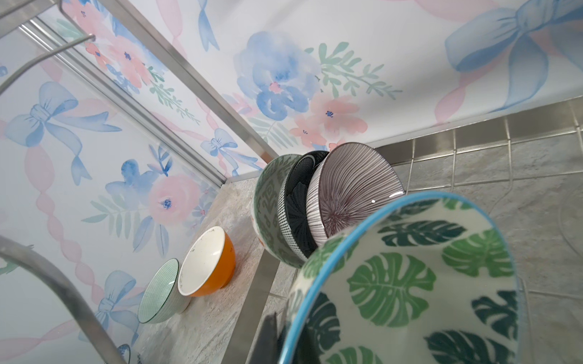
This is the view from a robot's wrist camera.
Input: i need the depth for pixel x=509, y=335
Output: 4.4 inches
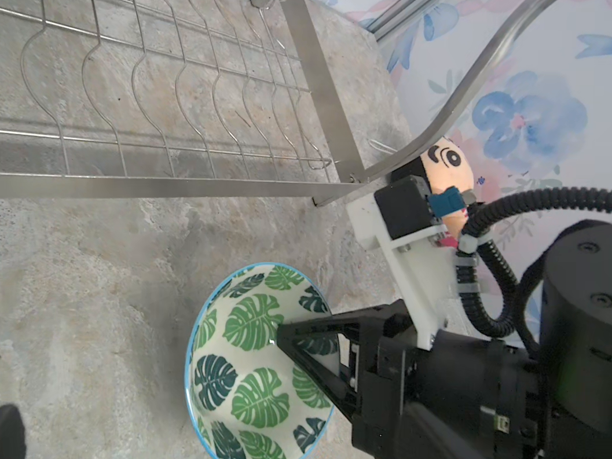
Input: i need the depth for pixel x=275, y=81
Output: 18.8 inches
